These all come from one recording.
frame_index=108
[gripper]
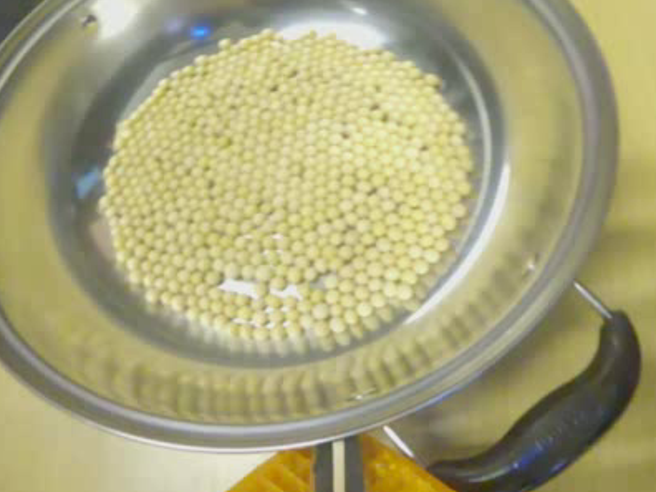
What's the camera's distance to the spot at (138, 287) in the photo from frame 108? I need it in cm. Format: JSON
{"value_cm": 21.9}
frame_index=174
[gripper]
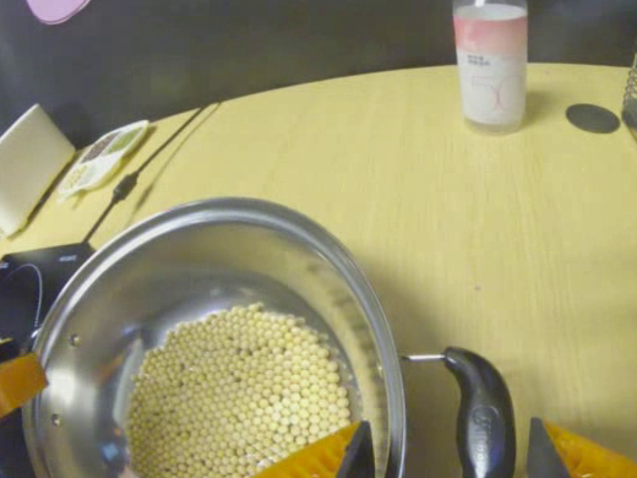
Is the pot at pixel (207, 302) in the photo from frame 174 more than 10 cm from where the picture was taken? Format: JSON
{"value": true}
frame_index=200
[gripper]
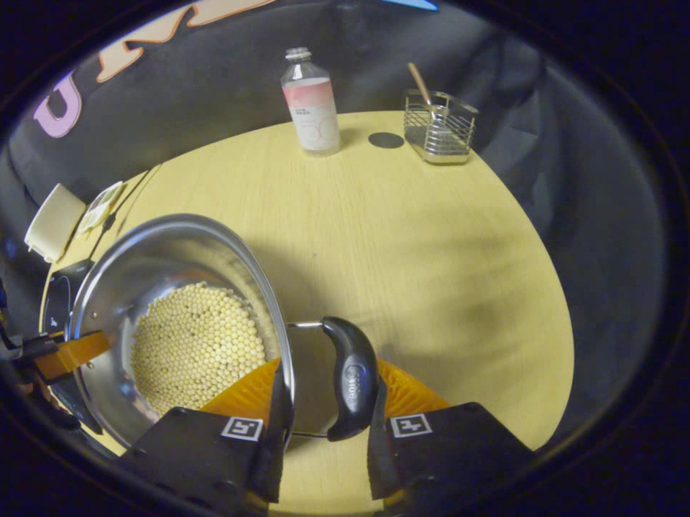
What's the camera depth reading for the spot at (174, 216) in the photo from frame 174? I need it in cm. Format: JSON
{"value_cm": 26.6}
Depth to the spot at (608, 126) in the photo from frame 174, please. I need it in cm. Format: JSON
{"value_cm": 29.2}
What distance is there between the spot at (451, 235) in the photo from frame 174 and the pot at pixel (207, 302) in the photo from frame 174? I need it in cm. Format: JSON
{"value_cm": 19.1}
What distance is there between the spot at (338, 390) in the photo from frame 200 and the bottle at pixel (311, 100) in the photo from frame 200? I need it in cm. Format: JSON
{"value_cm": 32.6}
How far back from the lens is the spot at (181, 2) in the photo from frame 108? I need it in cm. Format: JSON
{"value_cm": 25.3}
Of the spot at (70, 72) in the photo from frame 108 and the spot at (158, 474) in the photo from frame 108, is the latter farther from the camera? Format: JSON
{"value": false}
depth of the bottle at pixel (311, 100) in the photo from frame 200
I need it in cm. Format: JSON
{"value_cm": 22.3}
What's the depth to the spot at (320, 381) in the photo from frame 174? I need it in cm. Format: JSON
{"value_cm": 23.1}
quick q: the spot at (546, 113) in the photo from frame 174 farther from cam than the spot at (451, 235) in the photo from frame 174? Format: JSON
{"value": true}
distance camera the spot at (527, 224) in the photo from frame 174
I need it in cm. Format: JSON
{"value_cm": 25.3}
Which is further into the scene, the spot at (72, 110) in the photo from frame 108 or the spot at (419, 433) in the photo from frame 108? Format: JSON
{"value": "spot at (72, 110) in the photo from frame 108"}
